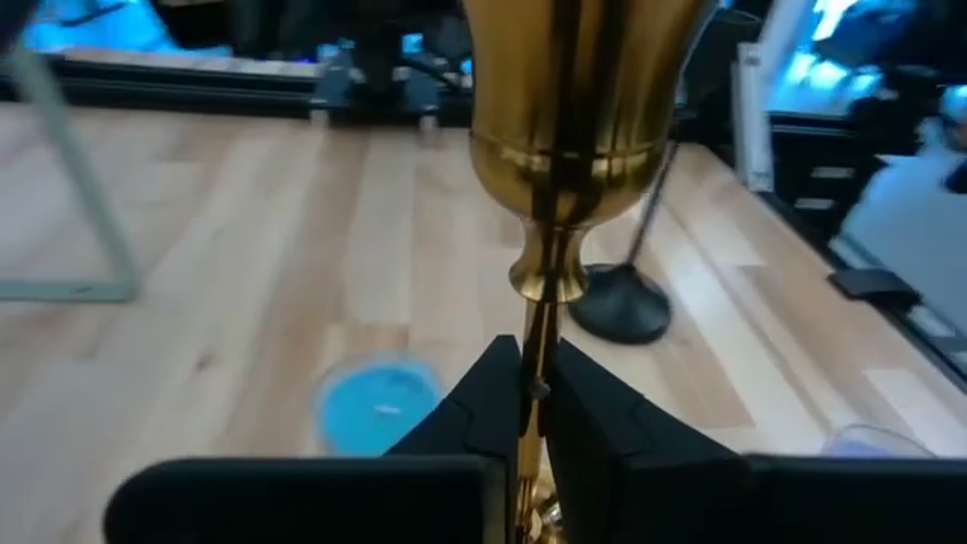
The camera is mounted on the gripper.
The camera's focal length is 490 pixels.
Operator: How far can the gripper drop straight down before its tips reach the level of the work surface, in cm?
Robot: ~11.7 cm
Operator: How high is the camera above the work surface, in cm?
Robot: ~19.8 cm
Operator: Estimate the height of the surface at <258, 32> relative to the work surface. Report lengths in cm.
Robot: ~13.5 cm
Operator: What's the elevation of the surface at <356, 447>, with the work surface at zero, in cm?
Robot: ~3.8 cm
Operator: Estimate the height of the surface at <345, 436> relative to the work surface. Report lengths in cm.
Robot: ~3.8 cm
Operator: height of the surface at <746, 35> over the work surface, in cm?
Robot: ~11.6 cm
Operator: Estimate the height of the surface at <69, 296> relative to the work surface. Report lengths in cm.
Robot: ~0.0 cm
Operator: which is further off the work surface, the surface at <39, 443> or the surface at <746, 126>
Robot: The surface at <746, 126>
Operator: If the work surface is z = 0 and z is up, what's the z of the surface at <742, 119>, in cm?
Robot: ~4.8 cm
